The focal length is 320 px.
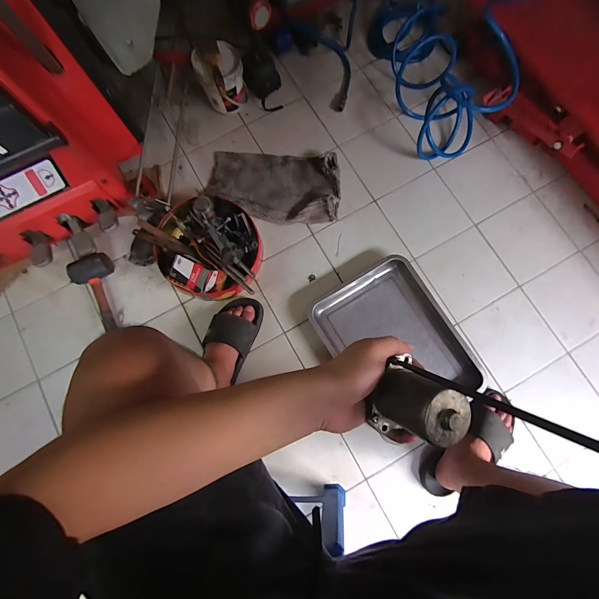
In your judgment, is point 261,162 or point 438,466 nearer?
point 438,466

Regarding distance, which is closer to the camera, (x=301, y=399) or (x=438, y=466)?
(x=301, y=399)

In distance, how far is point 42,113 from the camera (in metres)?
0.596

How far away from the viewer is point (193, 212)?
84.2 cm

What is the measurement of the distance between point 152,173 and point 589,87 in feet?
3.768

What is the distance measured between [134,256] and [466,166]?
95.4 cm

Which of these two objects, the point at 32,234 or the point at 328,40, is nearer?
the point at 32,234

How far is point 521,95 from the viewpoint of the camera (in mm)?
857

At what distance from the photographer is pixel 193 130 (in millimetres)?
947

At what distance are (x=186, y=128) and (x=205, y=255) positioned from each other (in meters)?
0.414

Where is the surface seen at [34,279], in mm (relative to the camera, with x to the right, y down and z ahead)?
(-679, -50, 832)

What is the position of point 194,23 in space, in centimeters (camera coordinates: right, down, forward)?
(-30.1, -79.7, 93.6)

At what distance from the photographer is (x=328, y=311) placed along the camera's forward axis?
811mm

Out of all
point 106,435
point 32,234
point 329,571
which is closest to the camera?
point 106,435

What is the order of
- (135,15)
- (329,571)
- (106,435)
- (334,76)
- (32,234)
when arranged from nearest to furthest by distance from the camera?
(106,435), (329,571), (135,15), (32,234), (334,76)

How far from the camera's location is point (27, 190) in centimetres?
63.9

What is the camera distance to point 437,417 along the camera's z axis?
24.4 cm

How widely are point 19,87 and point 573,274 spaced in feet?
4.135

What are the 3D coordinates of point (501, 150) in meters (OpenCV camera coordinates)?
(0.580, -0.427, 0.902)

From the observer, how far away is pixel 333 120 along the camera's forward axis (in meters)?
0.930

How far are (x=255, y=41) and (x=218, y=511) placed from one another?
1.029m

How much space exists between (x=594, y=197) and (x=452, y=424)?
0.977 meters

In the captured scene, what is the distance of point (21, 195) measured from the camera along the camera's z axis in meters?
0.641
